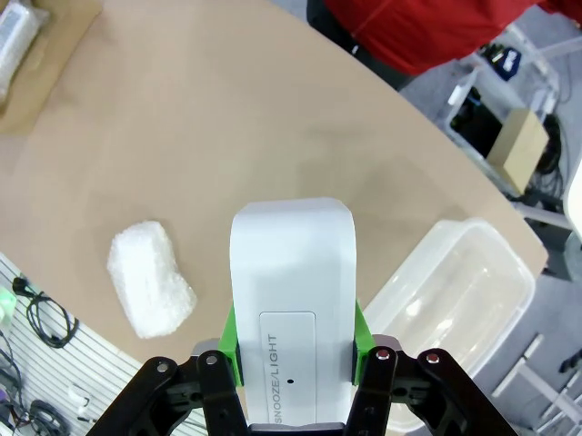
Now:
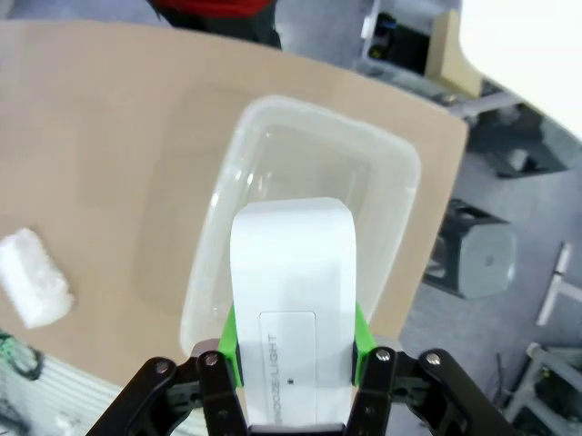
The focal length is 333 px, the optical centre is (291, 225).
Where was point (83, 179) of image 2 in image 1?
[251, 198]
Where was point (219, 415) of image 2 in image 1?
on the gripper
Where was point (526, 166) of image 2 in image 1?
hidden
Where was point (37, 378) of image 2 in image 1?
[61, 347]
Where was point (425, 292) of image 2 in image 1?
hidden
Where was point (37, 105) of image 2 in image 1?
[212, 89]
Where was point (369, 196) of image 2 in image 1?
[477, 294]
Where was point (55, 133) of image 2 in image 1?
[229, 134]
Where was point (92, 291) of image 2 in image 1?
[213, 306]
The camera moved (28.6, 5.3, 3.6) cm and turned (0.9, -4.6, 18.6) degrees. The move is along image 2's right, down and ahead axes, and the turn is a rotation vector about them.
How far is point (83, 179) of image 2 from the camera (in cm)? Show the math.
Match in image 1: (251, 198)
Lens distortion: too large to triangulate
Depth ≈ 42.9 cm
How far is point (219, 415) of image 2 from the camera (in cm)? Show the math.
Match in image 1: it moves with the camera, so can't triangulate
Depth ≈ 8.2 cm
